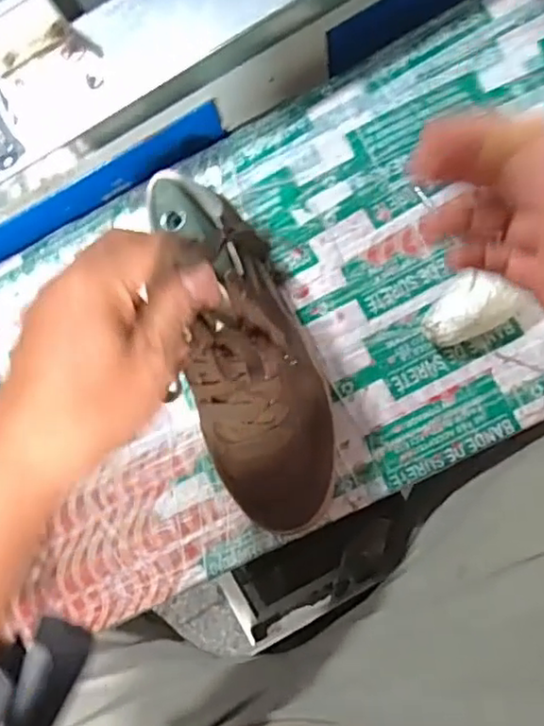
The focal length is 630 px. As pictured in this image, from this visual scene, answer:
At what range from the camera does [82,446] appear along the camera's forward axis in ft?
0.878

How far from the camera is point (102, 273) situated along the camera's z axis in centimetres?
28.6

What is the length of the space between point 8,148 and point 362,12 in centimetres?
29.1

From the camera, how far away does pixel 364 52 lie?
0.522 metres

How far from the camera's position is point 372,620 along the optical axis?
0.485 metres

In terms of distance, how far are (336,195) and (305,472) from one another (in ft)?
0.730

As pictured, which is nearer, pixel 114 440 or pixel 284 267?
pixel 114 440

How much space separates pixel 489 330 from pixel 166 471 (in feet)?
0.898

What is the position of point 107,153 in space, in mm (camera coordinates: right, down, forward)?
(-131, -165, 498)

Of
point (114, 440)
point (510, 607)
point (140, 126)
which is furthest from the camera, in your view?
point (140, 126)

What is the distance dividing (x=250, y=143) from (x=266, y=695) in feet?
1.430

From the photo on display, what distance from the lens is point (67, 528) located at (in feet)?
1.678

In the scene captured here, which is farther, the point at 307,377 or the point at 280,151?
the point at 280,151

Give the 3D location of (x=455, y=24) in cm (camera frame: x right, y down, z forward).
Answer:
(14.4, -26.6, 51.1)

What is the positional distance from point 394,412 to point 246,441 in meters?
0.125

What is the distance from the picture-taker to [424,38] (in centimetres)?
51.4

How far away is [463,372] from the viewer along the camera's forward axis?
48.9 cm

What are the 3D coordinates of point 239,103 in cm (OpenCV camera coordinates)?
(-2.7, -21.3, 52.4)

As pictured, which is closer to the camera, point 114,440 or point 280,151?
point 114,440

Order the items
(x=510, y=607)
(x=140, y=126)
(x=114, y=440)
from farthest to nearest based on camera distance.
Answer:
(x=140, y=126) > (x=510, y=607) > (x=114, y=440)

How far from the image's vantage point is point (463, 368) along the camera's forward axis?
48.9 centimetres

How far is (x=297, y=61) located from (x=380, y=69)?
6.6 centimetres

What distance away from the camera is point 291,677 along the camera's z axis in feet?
1.594
